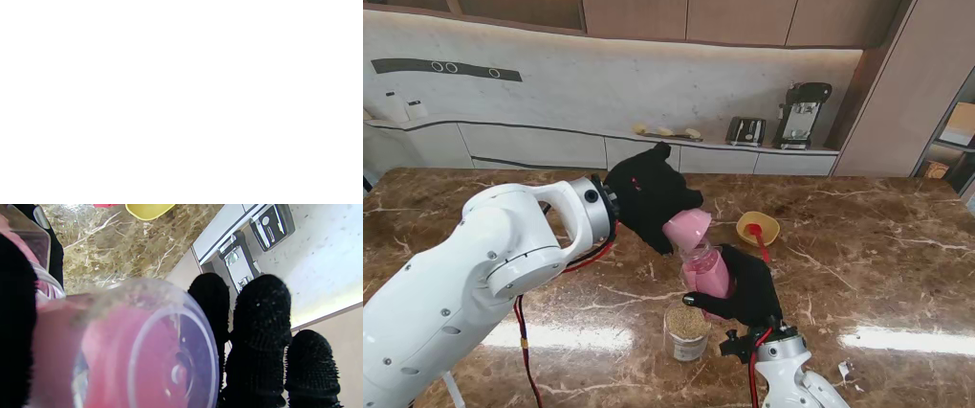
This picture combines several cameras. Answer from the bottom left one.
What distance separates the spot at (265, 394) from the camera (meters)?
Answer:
That's 0.089 m.
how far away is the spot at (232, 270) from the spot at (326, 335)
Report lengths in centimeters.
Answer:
Roughly 31.5 cm in a straight line.
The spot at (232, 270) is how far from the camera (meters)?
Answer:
Approximately 0.758 m.
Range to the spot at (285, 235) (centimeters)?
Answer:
I'd estimate 61.6 cm.
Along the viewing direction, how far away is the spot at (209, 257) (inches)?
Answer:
Estimated at 32.8 in.
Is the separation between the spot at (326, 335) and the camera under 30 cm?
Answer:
nope
